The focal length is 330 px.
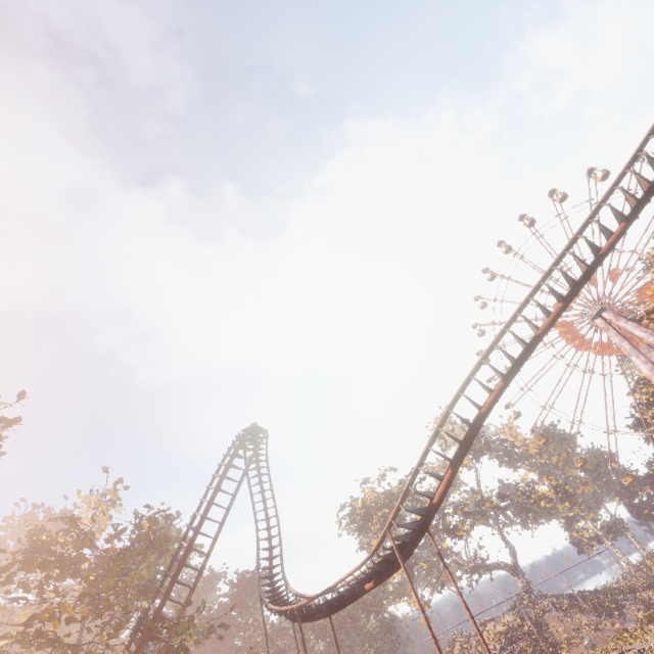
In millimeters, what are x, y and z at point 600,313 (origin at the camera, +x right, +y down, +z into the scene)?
(37748, -1905, 45156)

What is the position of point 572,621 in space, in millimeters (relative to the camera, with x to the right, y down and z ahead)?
(29663, 35584, 39469)

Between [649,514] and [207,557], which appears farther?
[649,514]

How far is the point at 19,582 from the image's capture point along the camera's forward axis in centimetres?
2084

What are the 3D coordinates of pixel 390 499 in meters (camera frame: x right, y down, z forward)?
(9.67, 26.06, 49.50)

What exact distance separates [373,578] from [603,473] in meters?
71.4

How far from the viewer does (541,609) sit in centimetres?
4284

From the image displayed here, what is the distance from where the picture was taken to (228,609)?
62.5m

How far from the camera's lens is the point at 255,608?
214 ft

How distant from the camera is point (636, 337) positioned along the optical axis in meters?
42.5

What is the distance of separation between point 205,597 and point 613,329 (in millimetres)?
99044

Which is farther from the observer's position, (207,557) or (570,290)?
(207,557)

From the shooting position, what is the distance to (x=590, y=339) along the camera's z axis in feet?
160

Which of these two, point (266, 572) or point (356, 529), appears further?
point (356, 529)

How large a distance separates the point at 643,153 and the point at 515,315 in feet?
29.4

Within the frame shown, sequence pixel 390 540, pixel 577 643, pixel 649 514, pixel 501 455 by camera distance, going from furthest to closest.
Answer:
pixel 501 455, pixel 649 514, pixel 577 643, pixel 390 540

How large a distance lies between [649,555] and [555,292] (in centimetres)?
8595

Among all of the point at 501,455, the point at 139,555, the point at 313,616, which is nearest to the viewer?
the point at 313,616

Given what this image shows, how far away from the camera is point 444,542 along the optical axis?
48500 mm

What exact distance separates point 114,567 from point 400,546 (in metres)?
17.4

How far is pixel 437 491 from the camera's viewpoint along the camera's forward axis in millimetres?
14406

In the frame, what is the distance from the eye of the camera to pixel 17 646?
47.1 m

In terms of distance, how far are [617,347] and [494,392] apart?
148ft
